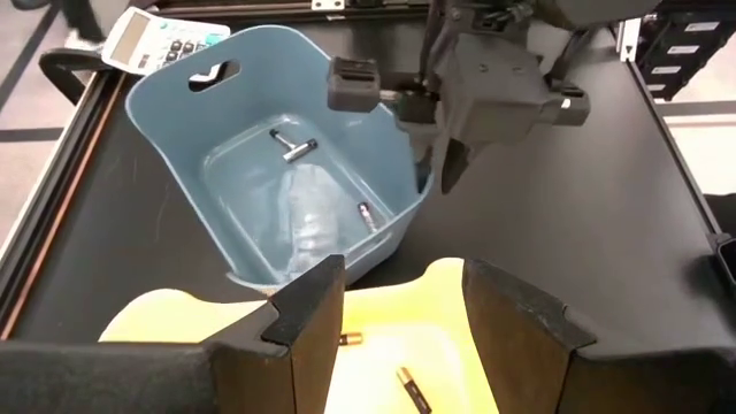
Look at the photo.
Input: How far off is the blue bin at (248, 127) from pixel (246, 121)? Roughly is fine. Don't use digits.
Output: One centimetre.
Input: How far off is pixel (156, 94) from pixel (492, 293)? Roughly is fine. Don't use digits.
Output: Forty centimetres.
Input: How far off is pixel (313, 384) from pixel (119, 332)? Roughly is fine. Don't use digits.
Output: Twenty-four centimetres.
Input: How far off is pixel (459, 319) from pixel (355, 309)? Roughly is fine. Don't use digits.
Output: Nine centimetres.
